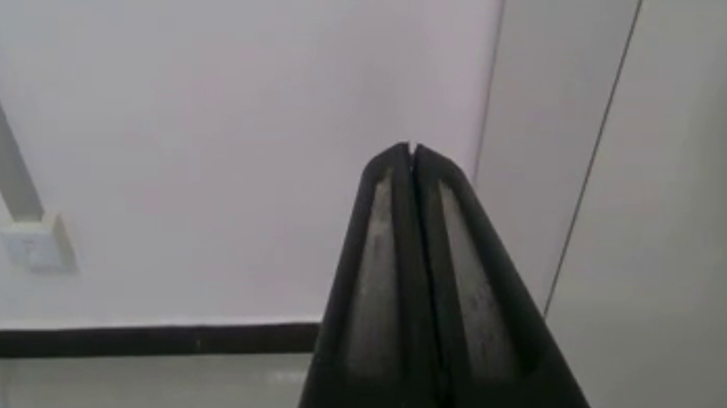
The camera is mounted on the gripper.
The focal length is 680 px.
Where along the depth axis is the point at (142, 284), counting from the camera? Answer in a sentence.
The distance between the lens and the point at (142, 284) is 1023 millimeters.

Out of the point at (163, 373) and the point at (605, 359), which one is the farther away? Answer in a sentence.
For the point at (163, 373) versus the point at (605, 359), the deeper object is the point at (163, 373).

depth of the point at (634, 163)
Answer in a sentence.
The camera sees the point at (634, 163) at a depth of 505 millimeters.

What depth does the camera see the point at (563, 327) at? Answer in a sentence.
The distance between the lens and the point at (563, 327) is 646 millimeters.

